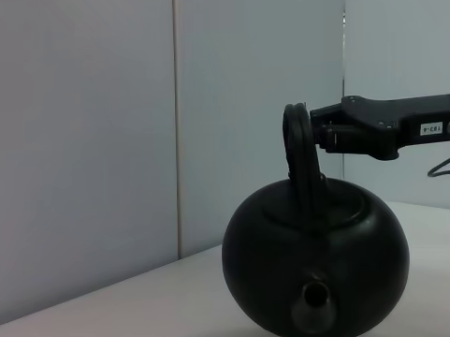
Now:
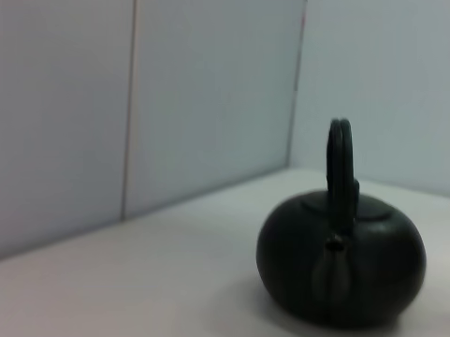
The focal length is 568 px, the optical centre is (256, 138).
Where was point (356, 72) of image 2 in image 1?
[389, 83]
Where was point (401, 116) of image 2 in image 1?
hidden
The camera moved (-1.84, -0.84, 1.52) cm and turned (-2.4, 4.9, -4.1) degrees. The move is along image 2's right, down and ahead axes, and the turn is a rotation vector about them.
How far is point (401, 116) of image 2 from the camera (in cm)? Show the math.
Match in image 1: hidden, so can't triangulate
Depth ≈ 87.1 cm
